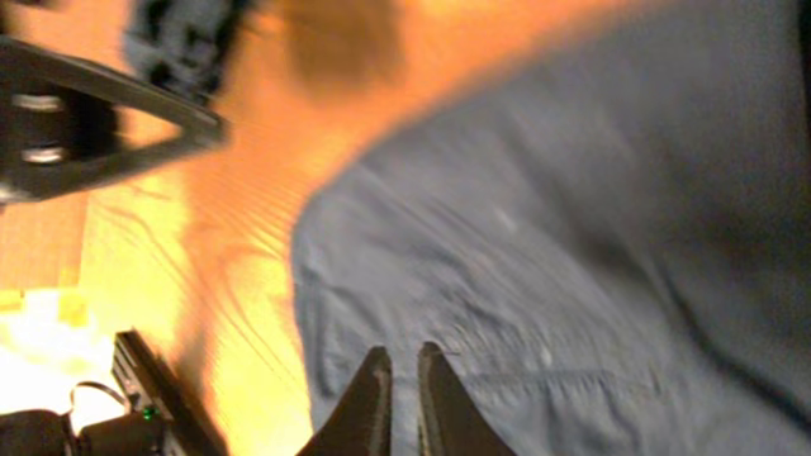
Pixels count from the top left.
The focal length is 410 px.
(1) How much more forward travel do the fingers need to be level with the cloth at [564, 233]?
Solution: 0.095 m or so.
(2) In the left-right direction, how far is the cloth at [564, 233] from the fingers?
Solution: About 0.072 m right.
